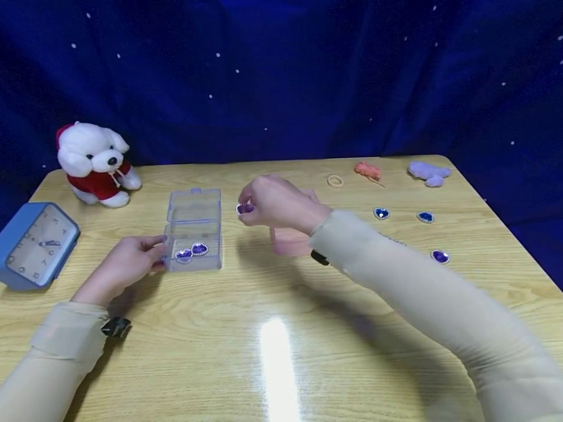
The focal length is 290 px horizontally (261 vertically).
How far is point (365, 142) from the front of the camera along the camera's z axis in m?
0.73

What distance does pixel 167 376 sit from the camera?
39.3cm

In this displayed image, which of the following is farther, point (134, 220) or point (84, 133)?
point (134, 220)

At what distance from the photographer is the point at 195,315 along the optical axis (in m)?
0.46

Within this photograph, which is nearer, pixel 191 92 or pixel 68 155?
pixel 68 155

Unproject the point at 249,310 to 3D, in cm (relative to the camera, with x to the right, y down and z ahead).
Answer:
(-5.1, 17.5, 46.3)

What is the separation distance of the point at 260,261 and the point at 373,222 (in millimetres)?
248

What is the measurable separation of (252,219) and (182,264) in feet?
0.64

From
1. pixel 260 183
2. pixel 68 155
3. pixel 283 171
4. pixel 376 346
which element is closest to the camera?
pixel 260 183

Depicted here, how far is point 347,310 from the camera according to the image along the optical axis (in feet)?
1.54

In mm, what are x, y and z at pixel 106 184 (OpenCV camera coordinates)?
(-353, -58, 572)

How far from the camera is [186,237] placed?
561 millimetres

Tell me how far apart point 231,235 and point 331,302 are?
9.08 inches

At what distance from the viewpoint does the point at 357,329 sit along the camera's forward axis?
451mm

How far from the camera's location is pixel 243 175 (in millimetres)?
701

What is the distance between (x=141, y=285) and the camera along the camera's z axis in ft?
1.57

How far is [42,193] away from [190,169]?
0.32 meters

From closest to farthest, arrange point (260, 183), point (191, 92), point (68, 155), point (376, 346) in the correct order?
point (260, 183) → point (376, 346) → point (68, 155) → point (191, 92)

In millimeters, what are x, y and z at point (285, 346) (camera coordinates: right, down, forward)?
(5, 220, 430)

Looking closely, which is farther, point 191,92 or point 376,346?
point 191,92

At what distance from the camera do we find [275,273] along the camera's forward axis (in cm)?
51.2

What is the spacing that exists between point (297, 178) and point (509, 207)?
16.95 inches

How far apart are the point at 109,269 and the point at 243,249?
23.0 cm
